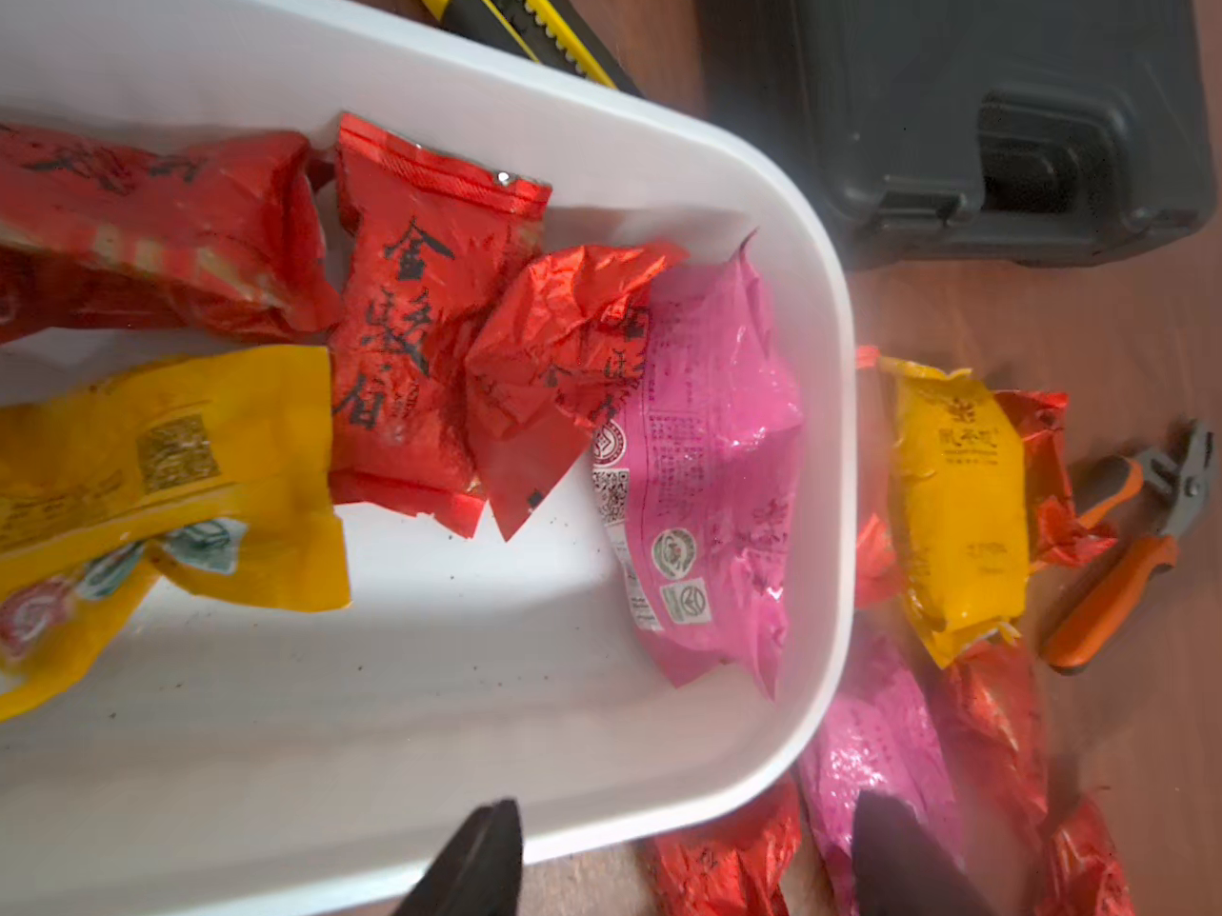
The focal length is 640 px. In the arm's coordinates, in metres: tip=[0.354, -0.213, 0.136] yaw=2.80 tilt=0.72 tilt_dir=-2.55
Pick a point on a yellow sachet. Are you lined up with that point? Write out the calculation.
Yellow sachet: at (957, 458)
Going straight down, the gripper lands at: (518, 661)
Error right in the image: about 0.159 m
Error up in the image: about 0.062 m
Image right, in the arm's axes = (cos(yaw), sin(yaw)) = (cos(2.80), sin(2.80)) = (-0.942, 0.335)
Image up, in the arm's axes = (-sin(yaw), cos(yaw)) = (-0.335, -0.942)
Move = error right * image right + error up * image up = 0.159 * (-0.942, 0.335) + 0.062 * (-0.335, -0.942) = (-0.171, -0.005) m
New position = tip + move = (0.354, -0.213) + (-0.171, -0.005) = (0.183, -0.218) m
Length of the move = sqrt((-0.171)^2 + (-0.005)^2) = 0.171 m
Lined up (within 0.02 m)? 0.171 >= 0.02, so no
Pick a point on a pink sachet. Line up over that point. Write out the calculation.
Pink sachet: at (697, 454)
Going straight down, the gripper lands at: (518, 661)
Error right in the image: about 0.042 m
Error up in the image: about 0.059 m
Image right, in the arm's axes = (cos(yaw), sin(yaw)) = (cos(2.80), sin(2.80)) = (-0.942, 0.335)
Image up, in the arm's axes = (-sin(yaw), cos(yaw)) = (-0.335, -0.942)
Move = error right * image right + error up * image up = 0.042 * (-0.942, 0.335) + 0.059 * (-0.335, -0.942) = (-0.059, -0.042) m
New position = tip + move = (0.354, -0.213) + (-0.059, -0.042) = (0.295, -0.255) m
Length of the move = sqrt((-0.059)^2 + (-0.042)^2) = 0.072 m
Lined up before the move (within 0.02 m)? 0.072 >= 0.02, so no
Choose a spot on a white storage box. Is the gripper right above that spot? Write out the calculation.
White storage box: at (88, 866)
Going straight down, the gripper lands at: (518, 661)
Error right in the image: about -0.087 m
Error up in the image: about -0.017 m
Image right, in the arm's axes = (cos(yaw), sin(yaw)) = (cos(2.80), sin(2.80)) = (-0.942, 0.335)
Image up, in the arm's axes = (-sin(yaw), cos(yaw)) = (-0.335, -0.942)
Move = error right * image right + error up * image up = -0.087 * (-0.942, 0.335) + (-0.017) * (-0.335, -0.942) = (0.088, -0.013) m
New position = tip + move = (0.354, -0.213) + (0.088, -0.013) = (0.442, -0.226) m
Length of the move = sqrt(0.088^2 + (-0.013)^2) = 0.089 m
Lined up (within 0.02 m)? 0.089 >= 0.02, so no
